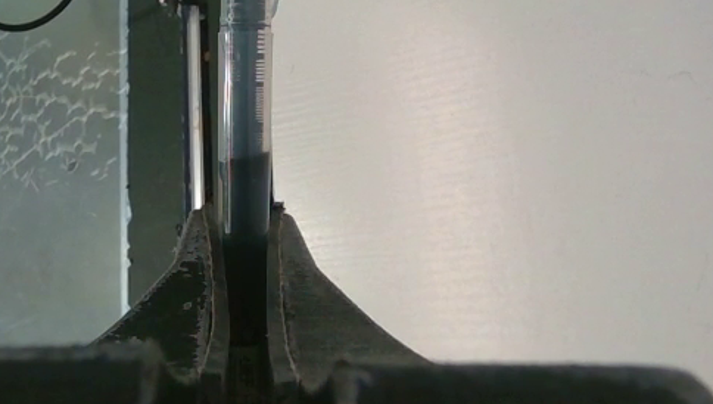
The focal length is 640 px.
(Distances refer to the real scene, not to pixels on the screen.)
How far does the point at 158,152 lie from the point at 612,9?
0.271 meters

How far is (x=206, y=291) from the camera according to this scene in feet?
0.310

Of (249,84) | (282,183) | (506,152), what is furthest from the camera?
(282,183)

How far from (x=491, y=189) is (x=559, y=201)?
2.8 centimetres

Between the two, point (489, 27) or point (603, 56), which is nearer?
point (603, 56)

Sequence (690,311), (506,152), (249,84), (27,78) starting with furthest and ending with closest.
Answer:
(27,78)
(506,152)
(690,311)
(249,84)

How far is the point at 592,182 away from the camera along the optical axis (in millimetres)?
267

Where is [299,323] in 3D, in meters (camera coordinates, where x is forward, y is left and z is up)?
(0.086, 0.008, -0.016)

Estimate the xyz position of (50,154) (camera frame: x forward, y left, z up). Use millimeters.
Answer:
(472, 242, 37)

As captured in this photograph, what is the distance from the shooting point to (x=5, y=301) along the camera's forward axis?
0.496 m

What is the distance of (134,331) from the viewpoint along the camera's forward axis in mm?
79

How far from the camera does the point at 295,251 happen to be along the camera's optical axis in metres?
0.116

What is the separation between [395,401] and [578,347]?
250mm

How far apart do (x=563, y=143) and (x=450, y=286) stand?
0.078 metres

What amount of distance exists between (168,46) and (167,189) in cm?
9.5

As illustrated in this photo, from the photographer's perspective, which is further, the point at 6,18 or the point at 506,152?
the point at 6,18

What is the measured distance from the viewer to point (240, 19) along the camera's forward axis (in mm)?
108

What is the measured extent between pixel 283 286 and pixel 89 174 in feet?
1.281

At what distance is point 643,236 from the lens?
25.7 cm

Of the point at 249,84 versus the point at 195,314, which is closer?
the point at 195,314

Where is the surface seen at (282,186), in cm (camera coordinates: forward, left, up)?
(35.0, 4.2, 0.9)

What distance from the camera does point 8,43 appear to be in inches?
20.72

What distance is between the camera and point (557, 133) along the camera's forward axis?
0.275m
